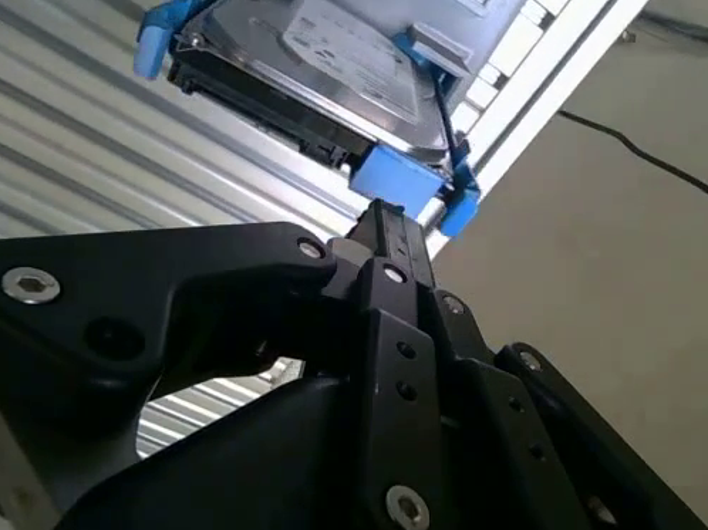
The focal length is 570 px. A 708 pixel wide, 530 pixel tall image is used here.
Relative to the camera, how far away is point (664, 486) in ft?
0.31

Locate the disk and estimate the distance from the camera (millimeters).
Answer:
(317, 53), 207 millimeters

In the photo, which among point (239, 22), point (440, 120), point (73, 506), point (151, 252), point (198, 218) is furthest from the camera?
point (198, 218)

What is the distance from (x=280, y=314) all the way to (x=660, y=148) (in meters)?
1.28

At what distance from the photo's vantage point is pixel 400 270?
0.12 metres

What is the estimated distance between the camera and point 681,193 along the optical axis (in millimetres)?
1230

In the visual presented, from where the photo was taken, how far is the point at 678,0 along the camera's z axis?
1005 mm

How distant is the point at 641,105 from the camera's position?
1.11 metres

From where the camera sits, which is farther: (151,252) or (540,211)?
(540,211)

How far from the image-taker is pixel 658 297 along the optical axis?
4.584 feet

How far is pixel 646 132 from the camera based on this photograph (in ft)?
3.76

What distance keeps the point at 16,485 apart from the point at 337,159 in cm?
13.8

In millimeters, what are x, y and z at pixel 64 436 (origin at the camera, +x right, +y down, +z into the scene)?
(-35, 21, 69)

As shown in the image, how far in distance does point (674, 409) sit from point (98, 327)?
189.6 centimetres

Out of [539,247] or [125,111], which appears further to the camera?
[539,247]

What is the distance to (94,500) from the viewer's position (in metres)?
0.06

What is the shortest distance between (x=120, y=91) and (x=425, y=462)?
1.066 ft

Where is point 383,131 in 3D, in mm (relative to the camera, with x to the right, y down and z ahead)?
(10, -44, 186)
